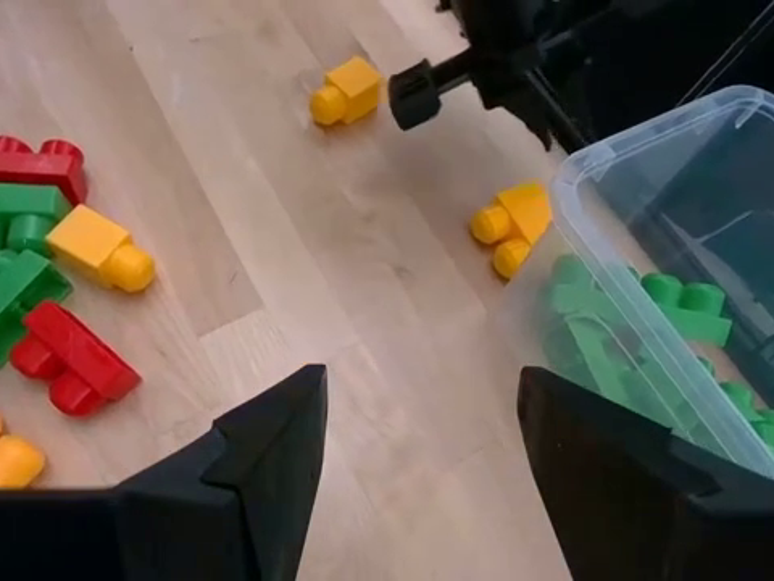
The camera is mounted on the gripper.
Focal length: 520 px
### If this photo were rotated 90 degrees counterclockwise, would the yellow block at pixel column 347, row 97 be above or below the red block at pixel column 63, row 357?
Above

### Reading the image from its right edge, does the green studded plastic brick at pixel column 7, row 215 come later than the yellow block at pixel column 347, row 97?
Yes

